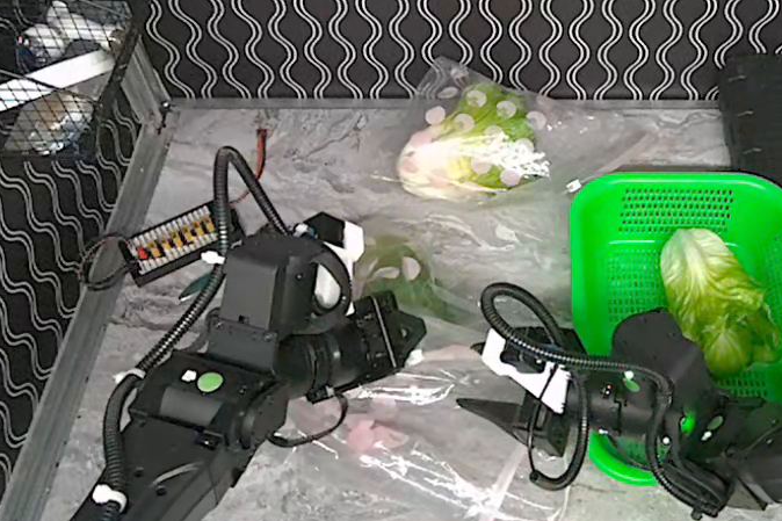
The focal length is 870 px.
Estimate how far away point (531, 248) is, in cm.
108.1
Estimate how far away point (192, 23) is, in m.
1.17
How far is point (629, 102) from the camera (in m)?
1.28
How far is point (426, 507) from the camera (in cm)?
86.9
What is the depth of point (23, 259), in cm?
96.4
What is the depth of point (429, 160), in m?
1.07
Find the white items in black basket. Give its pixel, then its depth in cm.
(64, 59), 76.5 cm
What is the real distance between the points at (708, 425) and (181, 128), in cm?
86.1
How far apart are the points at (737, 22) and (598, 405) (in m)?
0.64
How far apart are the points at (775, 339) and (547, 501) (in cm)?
29.7
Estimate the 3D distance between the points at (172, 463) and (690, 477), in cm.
38.4
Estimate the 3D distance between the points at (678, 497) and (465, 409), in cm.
21.0
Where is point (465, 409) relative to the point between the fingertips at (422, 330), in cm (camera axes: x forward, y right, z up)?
-0.5, 4.0, -7.1
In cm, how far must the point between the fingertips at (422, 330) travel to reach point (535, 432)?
14.2
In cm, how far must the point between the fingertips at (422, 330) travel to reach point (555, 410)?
14.6
